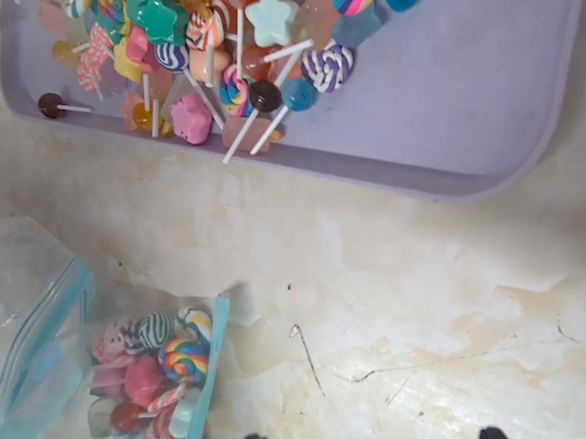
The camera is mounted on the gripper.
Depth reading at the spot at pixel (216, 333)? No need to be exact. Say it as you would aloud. twenty-three centimetres
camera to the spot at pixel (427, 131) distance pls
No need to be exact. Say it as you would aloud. sixteen centimetres
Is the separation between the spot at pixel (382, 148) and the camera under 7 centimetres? no
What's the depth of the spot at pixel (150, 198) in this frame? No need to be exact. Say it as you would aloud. twenty-eight centimetres
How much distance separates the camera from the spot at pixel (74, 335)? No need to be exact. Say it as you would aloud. thirty-one centimetres
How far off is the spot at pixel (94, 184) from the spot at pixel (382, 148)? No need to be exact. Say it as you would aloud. twenty-two centimetres
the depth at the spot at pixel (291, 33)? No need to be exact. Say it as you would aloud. eighteen centimetres
